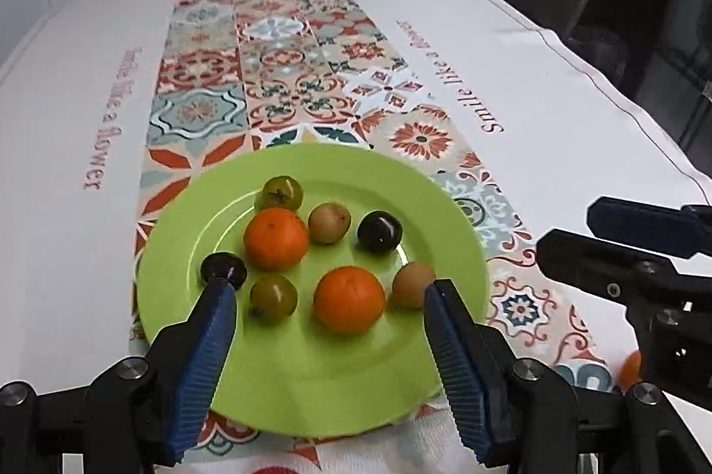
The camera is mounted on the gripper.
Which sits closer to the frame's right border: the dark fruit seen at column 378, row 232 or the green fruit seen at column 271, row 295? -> the dark fruit
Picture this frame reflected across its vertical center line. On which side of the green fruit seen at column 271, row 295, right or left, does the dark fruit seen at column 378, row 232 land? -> left
